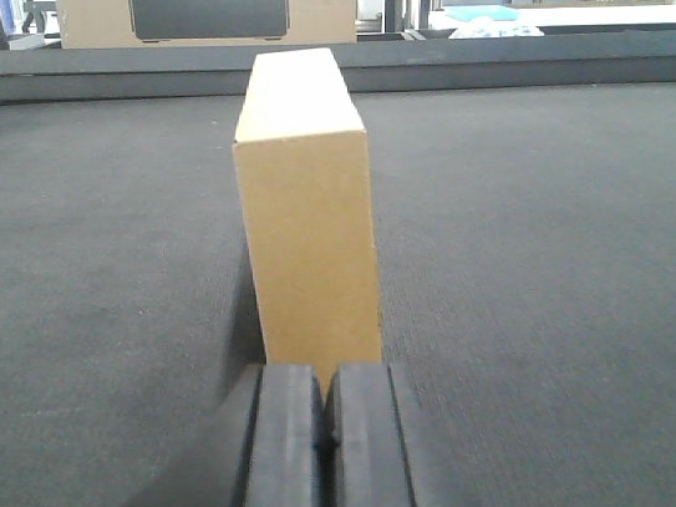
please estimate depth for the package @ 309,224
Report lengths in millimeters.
Maybe 244 millimetres.
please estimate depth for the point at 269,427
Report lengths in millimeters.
Maybe 97 millimetres.
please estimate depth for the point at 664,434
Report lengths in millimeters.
Maybe 295 millimetres.
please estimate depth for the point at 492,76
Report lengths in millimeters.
Maybe 1003 millimetres.
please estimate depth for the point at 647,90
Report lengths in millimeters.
Maybe 951 millimetres.
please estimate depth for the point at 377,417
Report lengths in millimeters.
Maybe 100 millimetres.
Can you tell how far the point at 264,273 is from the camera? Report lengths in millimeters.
Depth: 257 millimetres.
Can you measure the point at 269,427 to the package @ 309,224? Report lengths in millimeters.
It's about 152 millimetres.
